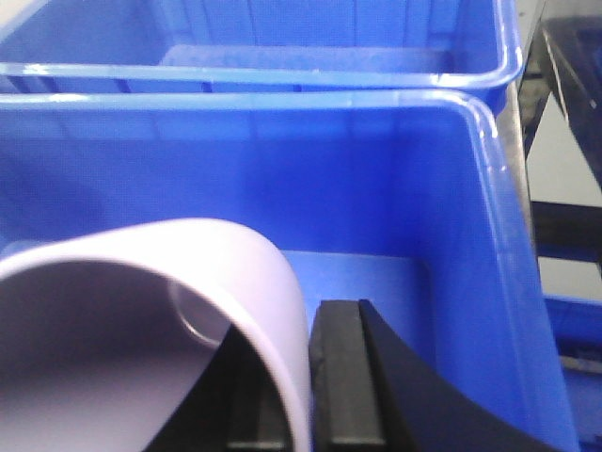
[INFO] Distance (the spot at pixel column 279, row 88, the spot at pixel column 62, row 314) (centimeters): 23.2
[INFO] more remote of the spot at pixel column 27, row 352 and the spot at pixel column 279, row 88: spot at pixel column 279, row 88
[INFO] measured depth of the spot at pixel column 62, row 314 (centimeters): 11.9
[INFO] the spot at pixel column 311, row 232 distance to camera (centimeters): 38.3
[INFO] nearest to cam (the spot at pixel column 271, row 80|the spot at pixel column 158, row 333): spot at pixel column 158, row 333
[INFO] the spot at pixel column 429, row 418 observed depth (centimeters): 6.8
